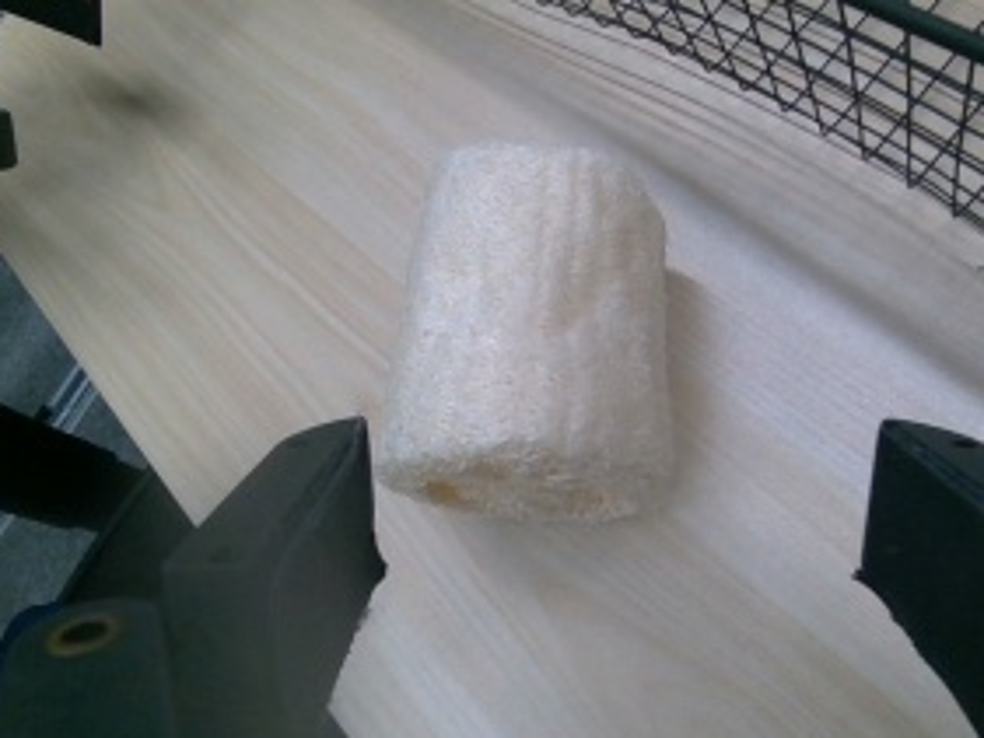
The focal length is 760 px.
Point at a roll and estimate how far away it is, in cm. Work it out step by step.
Position in the image: (537, 344)
Opposite edges: (404, 323), (666, 342)
Apparent size = √((666 - 404)² + (342 - 323)²) = 263 px
Actual size ≈ 5.8 cm
Depth = focal length · actual size / apparent size = 760 · 5.8 / 263 = 16.8 cm
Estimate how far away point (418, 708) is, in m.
0.211
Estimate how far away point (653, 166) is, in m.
0.219
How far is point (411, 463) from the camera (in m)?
0.156
